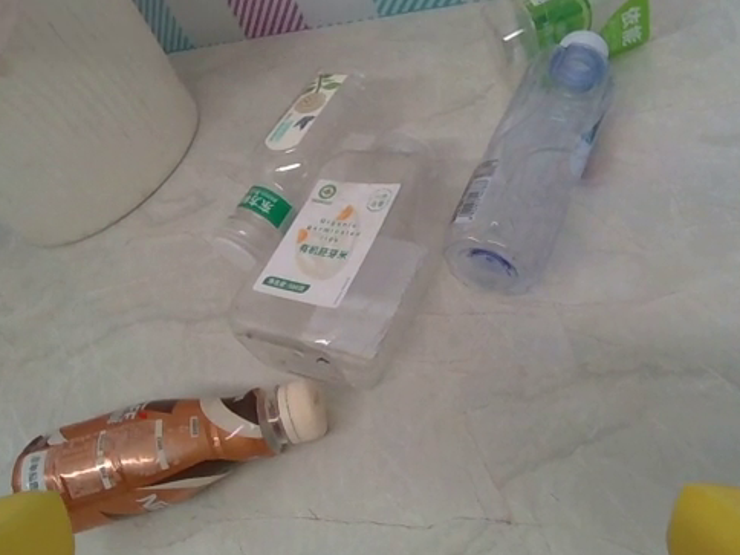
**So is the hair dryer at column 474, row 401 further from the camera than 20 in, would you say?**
No hair dryer in view, so I can't say.

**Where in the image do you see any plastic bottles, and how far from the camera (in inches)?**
column 335, row 268, 12.9 in

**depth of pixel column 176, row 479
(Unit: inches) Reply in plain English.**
Pixel column 176, row 479 lies at roughly 11.9 in from the camera.

